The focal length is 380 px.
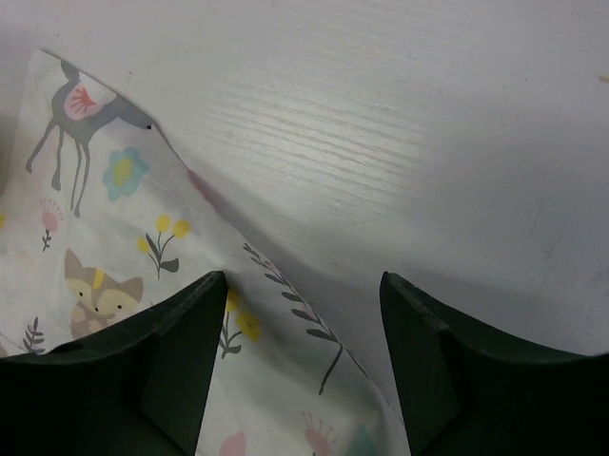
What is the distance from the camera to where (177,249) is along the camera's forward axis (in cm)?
17.8

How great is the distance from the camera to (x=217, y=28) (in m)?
0.176

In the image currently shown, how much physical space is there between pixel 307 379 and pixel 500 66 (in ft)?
0.494

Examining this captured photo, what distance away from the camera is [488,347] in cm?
7.3

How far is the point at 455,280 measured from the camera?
6.17 inches

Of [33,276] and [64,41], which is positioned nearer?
[64,41]

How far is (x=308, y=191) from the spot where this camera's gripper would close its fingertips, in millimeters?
43

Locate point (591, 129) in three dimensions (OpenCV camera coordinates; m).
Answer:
(0.108, -0.036, 0.138)

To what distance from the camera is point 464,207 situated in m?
0.153

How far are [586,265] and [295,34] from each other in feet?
0.500

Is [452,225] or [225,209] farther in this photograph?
[225,209]

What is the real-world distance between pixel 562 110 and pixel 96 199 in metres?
0.225

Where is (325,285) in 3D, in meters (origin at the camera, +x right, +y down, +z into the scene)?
(0.011, 0.027, 0.172)

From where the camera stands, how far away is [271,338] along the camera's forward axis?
16.6 centimetres

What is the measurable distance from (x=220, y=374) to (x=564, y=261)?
6.06 inches

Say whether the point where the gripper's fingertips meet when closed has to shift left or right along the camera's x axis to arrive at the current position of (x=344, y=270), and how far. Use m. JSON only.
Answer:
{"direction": "right", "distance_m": 0.020}

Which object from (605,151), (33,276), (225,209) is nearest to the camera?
(605,151)

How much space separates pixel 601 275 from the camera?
14.1cm

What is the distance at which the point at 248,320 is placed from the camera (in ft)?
0.537

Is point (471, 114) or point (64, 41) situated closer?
point (471, 114)

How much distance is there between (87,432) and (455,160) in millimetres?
147

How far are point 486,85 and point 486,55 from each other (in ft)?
0.038

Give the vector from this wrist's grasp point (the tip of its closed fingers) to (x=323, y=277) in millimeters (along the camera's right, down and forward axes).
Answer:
(10, 3, 24)

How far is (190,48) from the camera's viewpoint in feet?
0.594

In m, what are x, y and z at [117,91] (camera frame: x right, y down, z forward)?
(-0.097, -0.071, 0.196)

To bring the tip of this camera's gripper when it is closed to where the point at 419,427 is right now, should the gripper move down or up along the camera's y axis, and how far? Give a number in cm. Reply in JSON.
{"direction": "down", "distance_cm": 3.2}

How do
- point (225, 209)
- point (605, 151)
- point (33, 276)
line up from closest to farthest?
1. point (605, 151)
2. point (225, 209)
3. point (33, 276)
